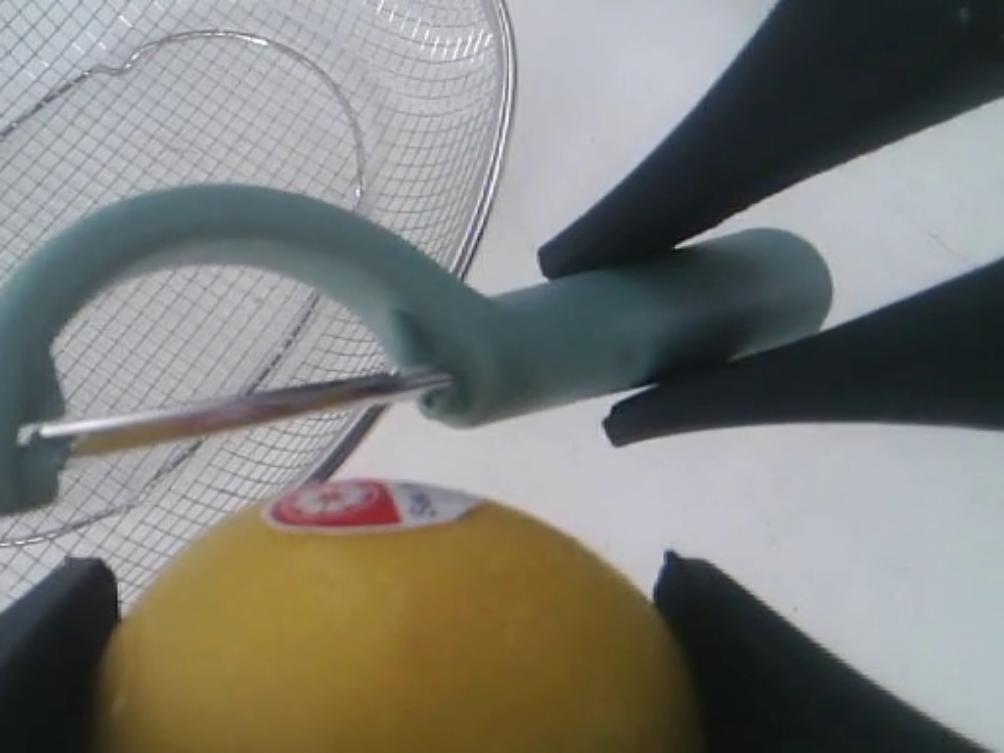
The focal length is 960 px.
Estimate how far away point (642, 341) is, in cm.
14.4
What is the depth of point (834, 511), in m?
0.33
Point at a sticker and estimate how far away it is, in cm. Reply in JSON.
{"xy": [335, 505], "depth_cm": 10.3}
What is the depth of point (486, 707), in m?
0.08
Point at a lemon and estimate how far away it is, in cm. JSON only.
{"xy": [374, 681], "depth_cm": 8.2}
